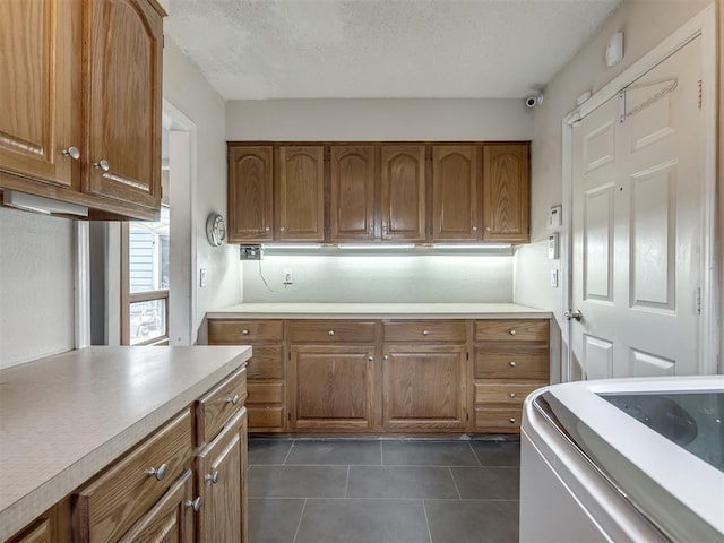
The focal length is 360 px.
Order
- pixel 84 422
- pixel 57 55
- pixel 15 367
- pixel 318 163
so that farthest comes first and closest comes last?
pixel 318 163
pixel 15 367
pixel 57 55
pixel 84 422

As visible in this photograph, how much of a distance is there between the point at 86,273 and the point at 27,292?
216 mm

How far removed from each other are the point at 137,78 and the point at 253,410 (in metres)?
2.04

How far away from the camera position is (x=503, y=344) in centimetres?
249

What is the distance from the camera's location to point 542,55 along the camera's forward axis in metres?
2.24

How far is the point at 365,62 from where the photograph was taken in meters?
2.33

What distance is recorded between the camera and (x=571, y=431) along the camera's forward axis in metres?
0.69

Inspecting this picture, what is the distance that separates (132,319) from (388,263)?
7.17 ft

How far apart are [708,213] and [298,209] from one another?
231cm

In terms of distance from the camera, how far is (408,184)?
110 inches

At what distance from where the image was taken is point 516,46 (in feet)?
7.07

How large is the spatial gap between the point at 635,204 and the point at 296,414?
2290mm

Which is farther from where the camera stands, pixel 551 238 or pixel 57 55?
pixel 551 238

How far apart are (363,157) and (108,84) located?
1943 millimetres

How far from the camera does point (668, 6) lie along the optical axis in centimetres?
150

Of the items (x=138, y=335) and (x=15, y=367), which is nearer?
(x=15, y=367)

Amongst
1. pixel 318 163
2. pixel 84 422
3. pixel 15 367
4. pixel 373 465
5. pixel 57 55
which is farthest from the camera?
pixel 318 163

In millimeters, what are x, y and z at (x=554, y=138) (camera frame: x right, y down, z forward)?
(1292, -891, 2441)

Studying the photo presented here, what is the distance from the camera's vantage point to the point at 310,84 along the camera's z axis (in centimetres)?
262

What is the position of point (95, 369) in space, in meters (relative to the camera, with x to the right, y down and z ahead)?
(-0.81, 0.30, 1.11)

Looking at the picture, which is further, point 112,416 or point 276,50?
point 276,50

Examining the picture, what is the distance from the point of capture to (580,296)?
2.16 meters

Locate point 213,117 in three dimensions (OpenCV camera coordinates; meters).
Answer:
(-1.07, -1.11, 2.63)
